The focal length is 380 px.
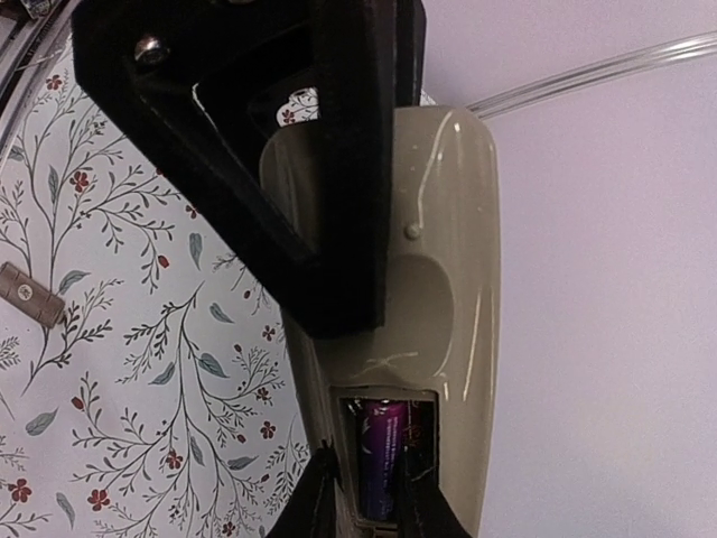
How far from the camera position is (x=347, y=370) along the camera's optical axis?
77 millimetres

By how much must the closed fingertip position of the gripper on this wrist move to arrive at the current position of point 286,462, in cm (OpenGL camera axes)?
(-7.4, -14.0, -24.4)

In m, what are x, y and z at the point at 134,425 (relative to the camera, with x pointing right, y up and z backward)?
(-0.174, -0.122, -0.242)

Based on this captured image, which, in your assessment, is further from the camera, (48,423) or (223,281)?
(223,281)

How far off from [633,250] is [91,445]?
72.7cm

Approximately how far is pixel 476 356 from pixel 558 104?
768 mm

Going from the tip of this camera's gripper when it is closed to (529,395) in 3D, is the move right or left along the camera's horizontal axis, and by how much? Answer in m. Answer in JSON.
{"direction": "right", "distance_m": 0.285}

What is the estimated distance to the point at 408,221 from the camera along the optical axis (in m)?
0.07

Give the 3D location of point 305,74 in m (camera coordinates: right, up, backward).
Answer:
(-0.014, 0.048, -0.087)

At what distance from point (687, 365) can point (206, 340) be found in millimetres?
634

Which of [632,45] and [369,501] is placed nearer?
[369,501]

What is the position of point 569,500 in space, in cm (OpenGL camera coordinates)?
(34.1, -38.0, -47.6)

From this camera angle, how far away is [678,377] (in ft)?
1.37

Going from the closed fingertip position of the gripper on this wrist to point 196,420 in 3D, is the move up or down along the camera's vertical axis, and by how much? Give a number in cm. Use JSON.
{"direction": "down", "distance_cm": 7.6}

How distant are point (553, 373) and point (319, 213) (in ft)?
2.04

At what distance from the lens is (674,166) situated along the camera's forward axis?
477mm

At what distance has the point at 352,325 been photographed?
0.07 meters

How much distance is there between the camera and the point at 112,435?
227 millimetres

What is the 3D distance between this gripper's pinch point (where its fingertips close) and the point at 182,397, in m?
0.24

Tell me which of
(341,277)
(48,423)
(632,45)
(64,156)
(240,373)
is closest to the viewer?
(341,277)

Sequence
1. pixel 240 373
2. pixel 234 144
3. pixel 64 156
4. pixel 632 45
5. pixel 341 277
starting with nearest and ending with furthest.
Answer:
1. pixel 341 277
2. pixel 234 144
3. pixel 64 156
4. pixel 240 373
5. pixel 632 45

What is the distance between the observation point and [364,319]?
6.6cm

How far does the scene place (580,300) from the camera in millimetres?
560

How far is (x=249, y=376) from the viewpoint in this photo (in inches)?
12.83

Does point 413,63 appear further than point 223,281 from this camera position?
No

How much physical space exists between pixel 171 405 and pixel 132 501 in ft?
0.29

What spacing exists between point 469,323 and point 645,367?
23.09 inches
